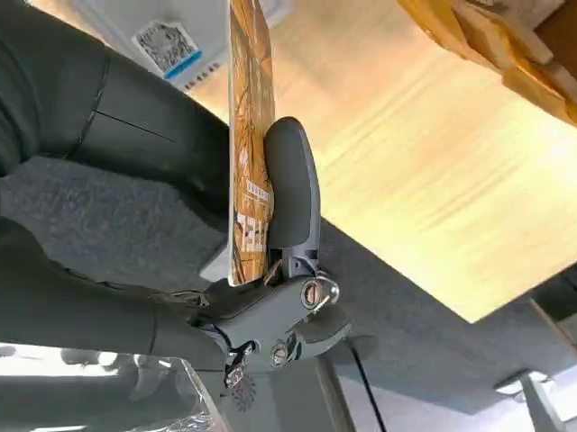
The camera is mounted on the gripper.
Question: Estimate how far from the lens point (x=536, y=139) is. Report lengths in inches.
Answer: 12.7 in.

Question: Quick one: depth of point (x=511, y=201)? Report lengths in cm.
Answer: 36.8 cm.

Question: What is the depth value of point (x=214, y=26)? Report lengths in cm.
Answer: 18.1 cm.

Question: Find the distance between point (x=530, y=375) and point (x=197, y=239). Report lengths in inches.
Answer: 120.5 in.

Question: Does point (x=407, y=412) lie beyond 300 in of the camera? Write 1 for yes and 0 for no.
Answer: 0

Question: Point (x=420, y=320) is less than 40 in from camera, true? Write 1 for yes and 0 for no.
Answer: 0

